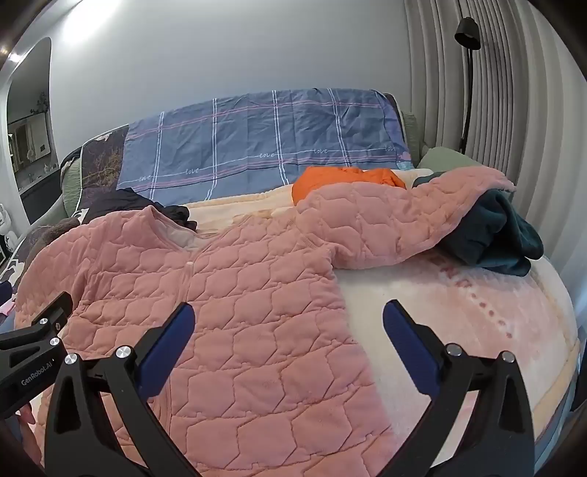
<question>Could you figure out which of the point at [116, 324] and the point at [150, 250] is farther away?</question>
<answer>The point at [150, 250] is more distant.</answer>
<question>What is the depth value of the point at [381, 166]?</question>
<answer>Looks like 1.002 metres.</answer>
<question>Verify: the point at [421, 256] has smaller depth from the camera than the point at [460, 183]. Yes or no?</question>
<answer>No.</answer>
